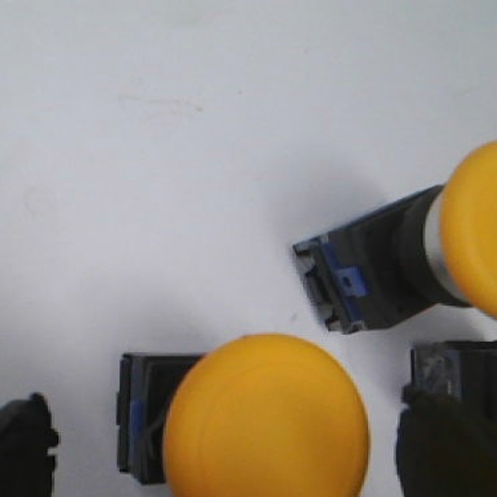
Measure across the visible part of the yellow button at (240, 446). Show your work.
Real size ≈ 3.7 cm
Edges: (164, 446), (368, 446)
Size in the image = 368 − 164 = 204 px
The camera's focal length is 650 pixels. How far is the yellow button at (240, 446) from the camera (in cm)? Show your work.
Distance = focal length × real size / size in the image = 650 × 3.7 / 204 = 11.8 cm
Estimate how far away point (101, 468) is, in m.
0.178
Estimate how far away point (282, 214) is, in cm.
19.9
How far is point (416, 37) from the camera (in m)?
0.219
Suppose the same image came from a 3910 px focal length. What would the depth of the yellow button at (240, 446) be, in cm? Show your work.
Distance = focal length × real size / size in the image = 3910 × 3.7 / 204 = 70.9 cm
